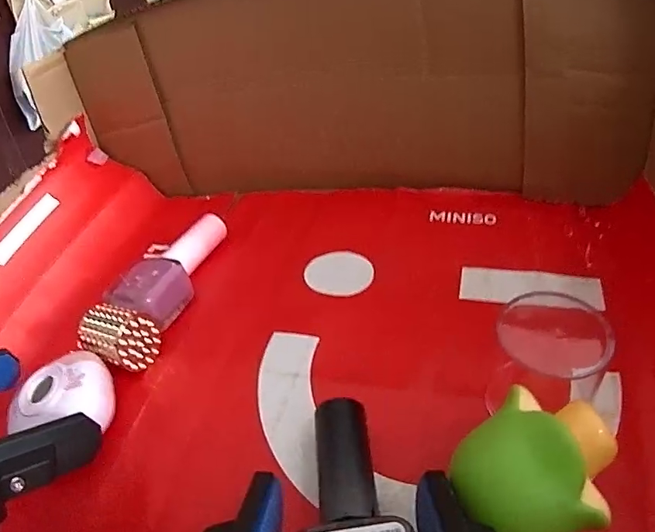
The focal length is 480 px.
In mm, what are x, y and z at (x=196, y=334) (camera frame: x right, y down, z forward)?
(-58, 29, 204)

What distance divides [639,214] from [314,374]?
0.179m

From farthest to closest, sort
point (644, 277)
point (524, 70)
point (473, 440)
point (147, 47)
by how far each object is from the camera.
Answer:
point (147, 47) → point (524, 70) → point (644, 277) → point (473, 440)

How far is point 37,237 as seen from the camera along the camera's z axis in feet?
0.849

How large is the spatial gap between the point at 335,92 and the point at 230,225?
97mm

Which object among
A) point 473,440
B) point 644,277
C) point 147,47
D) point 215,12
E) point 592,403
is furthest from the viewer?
point 147,47

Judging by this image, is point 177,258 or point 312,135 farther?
point 312,135

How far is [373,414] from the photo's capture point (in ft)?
0.518

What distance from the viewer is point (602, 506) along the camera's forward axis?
93 millimetres

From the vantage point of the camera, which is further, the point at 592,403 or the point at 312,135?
the point at 312,135

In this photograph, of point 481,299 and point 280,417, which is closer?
point 280,417

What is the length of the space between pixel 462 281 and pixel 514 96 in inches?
3.96

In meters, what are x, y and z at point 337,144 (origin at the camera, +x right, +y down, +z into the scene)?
(0.005, -0.070, 0.268)

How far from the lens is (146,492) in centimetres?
14.4

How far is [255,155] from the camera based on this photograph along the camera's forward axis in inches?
11.33

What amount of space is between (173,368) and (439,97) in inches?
7.23

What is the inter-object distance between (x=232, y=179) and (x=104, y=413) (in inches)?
7.19

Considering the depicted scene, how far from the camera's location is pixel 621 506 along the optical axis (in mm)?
111

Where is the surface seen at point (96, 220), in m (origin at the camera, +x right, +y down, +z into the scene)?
(-0.148, -0.035, 0.282)

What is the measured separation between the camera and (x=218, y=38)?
24.4 centimetres

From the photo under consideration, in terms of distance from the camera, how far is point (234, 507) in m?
0.136

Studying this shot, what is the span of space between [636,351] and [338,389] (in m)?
0.119

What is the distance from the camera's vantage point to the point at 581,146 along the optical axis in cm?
21.8
